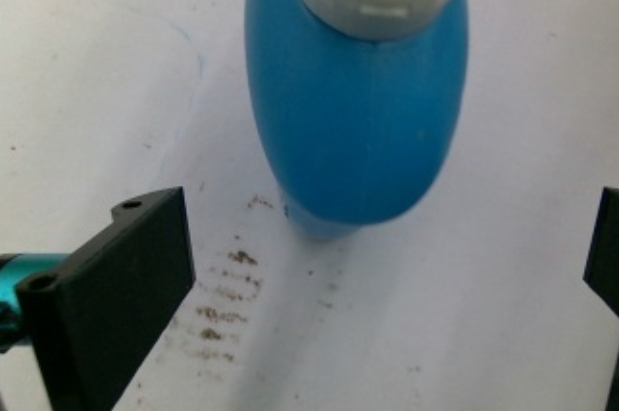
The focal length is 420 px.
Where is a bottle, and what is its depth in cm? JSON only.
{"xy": [356, 25], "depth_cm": 7.5}
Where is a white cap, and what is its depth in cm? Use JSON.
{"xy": [377, 0], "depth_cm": 6.8}
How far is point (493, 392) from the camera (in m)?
0.25
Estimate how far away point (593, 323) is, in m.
0.26
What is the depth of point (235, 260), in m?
0.24
